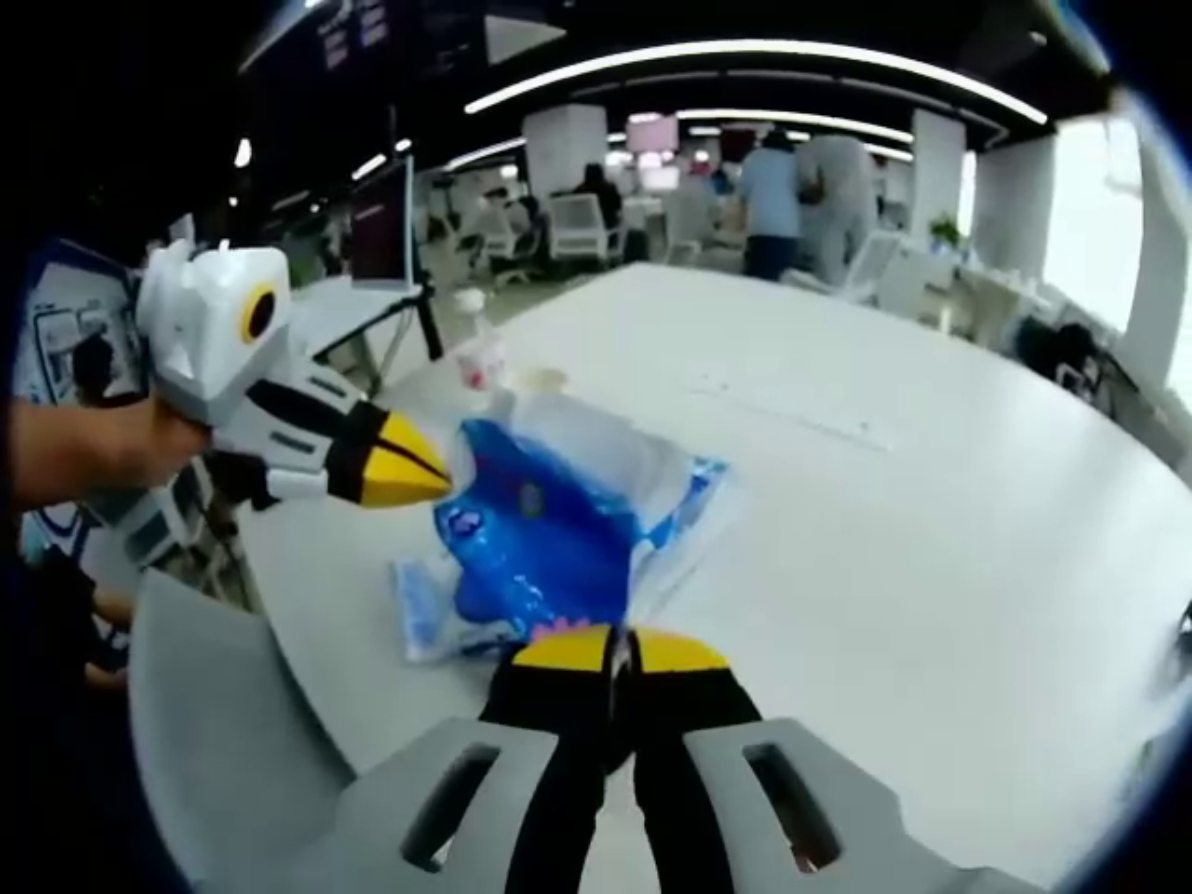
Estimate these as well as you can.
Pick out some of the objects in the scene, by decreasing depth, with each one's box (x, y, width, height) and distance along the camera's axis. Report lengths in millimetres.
white office chair: [477, 203, 61, 84]; 3406 mm
white office chair: [663, 183, 56, 83]; 2978 mm
white office chair: [548, 194, 74, 70]; 2781 mm
white office chair: [874, 242, 63, 80]; 1953 mm
white office chair: [782, 229, 121, 75]; 1411 mm
black monitor: [350, 156, 67, 133]; 577 mm
clear plastic bottle: [454, 287, 53, 106]; 418 mm

